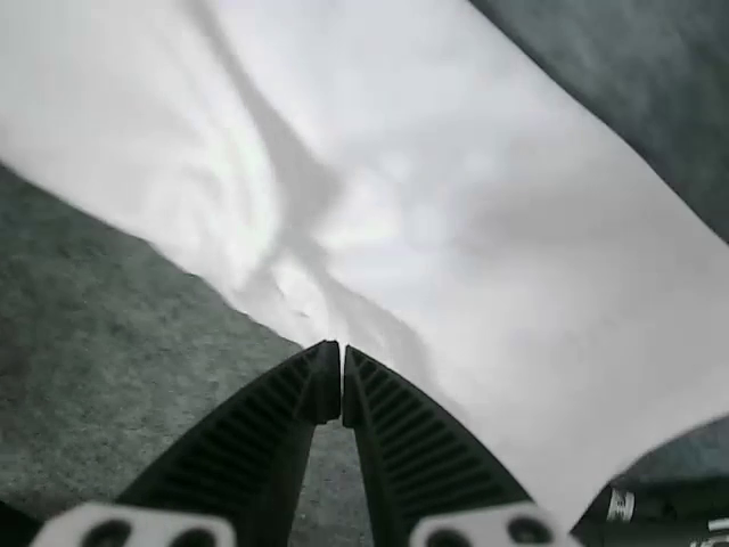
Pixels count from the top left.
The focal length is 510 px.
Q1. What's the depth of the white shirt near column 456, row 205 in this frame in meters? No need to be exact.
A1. Roughly 0.19 meters

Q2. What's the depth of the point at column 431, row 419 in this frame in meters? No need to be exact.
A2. Roughly 0.10 meters

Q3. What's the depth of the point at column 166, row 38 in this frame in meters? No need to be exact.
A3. Roughly 0.17 meters

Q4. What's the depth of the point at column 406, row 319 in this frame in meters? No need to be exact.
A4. Roughly 0.21 meters

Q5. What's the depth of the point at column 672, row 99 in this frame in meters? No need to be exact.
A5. Roughly 0.17 meters

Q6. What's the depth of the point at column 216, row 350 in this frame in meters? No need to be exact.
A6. Roughly 0.22 meters

